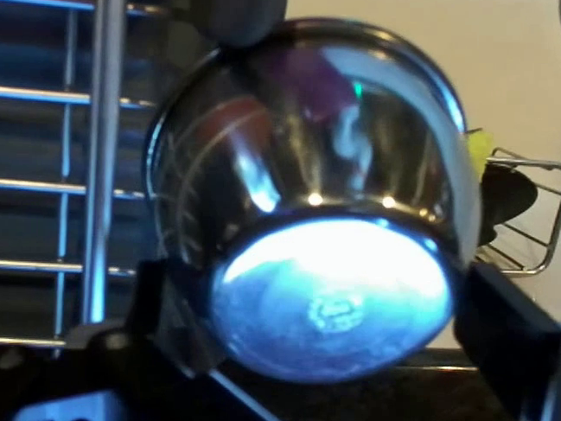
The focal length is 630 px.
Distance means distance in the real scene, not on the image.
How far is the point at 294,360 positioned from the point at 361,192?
0.146ft

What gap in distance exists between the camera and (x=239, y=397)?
95mm

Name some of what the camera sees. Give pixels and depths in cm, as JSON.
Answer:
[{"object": "silver bowl", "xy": [327, 162], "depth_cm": 14.0}, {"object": "dish rack", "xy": [102, 128], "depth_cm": 14.1}]

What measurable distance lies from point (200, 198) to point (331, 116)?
1.38 inches

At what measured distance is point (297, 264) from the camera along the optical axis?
0.139 metres

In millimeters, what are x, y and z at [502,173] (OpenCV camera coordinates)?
(126, -21, 388)

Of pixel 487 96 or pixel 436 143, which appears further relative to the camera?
pixel 487 96

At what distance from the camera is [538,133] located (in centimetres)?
55.6

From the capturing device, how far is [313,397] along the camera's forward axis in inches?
12.48

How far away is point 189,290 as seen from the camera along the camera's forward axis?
14.9 cm

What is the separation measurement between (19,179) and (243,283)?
0.422 feet

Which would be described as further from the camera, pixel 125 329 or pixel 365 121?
pixel 365 121

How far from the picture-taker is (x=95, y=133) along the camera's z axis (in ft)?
0.467

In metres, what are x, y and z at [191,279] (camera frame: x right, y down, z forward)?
(-0.021, 0.016, 0.147)

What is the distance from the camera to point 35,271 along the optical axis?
24.2 centimetres

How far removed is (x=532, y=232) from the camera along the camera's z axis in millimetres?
431

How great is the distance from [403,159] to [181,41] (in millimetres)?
113

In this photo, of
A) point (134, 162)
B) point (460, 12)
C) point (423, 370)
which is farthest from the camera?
point (460, 12)
